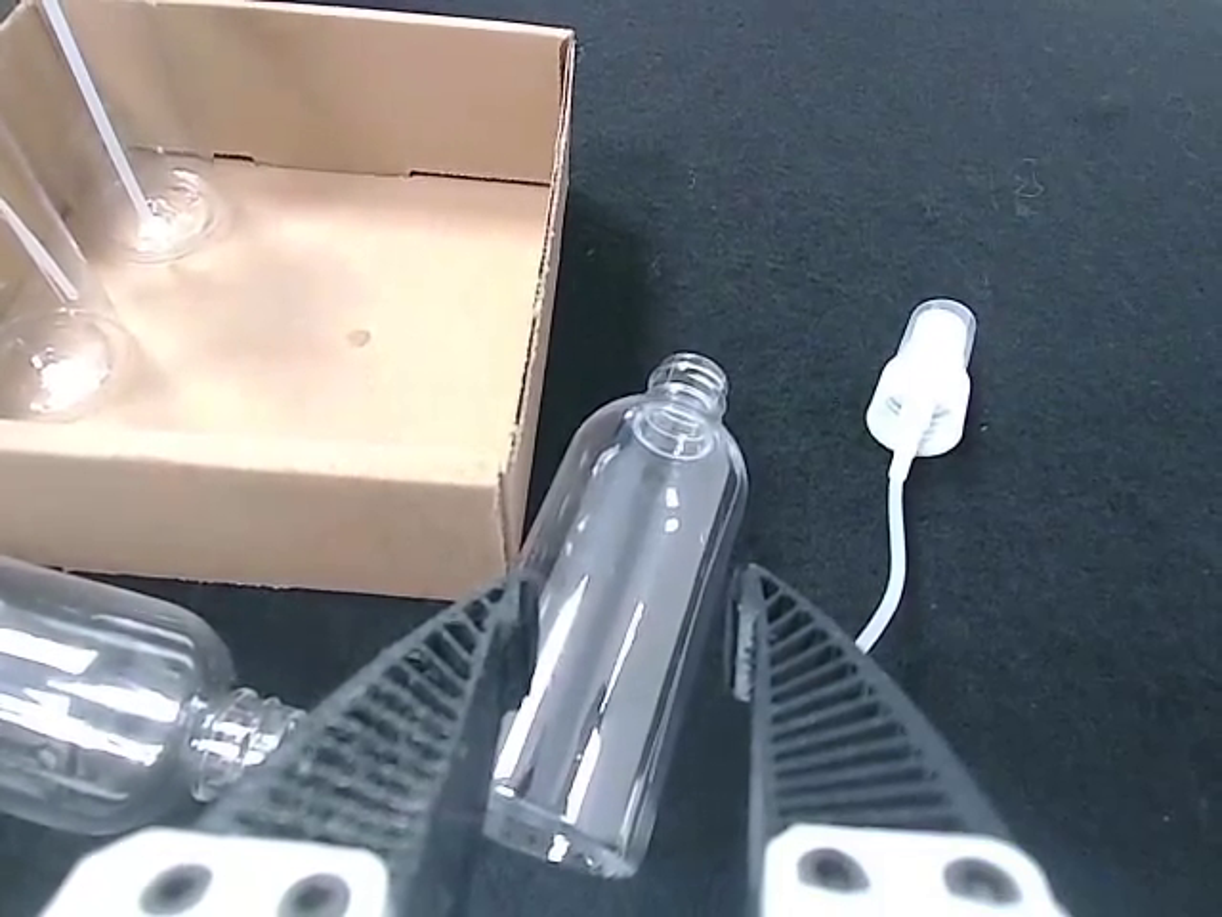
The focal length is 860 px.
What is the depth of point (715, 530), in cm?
17.6
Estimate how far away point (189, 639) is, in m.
0.153
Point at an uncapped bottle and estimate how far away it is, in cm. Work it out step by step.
Position in the image: (638, 480)
Endpoints: (538, 859), (689, 353)
Span in pixels = √((689 − 538)² + (859 − 353)²) = 528 px
Real span ≈ 11.2 cm
Distance from the camera = focal length × real span / span in pixels = 860 × 11.2 / 528 = 18.2 cm
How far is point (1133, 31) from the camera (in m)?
0.347
